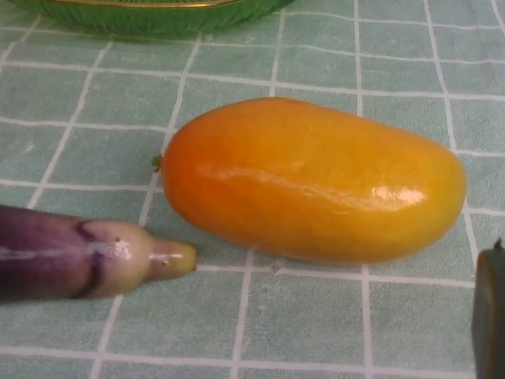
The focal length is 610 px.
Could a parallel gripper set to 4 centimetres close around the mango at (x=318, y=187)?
no
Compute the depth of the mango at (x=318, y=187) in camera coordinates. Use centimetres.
Looks like 21.1 centimetres.
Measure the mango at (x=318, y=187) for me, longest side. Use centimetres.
Looks like 11.2 centimetres.
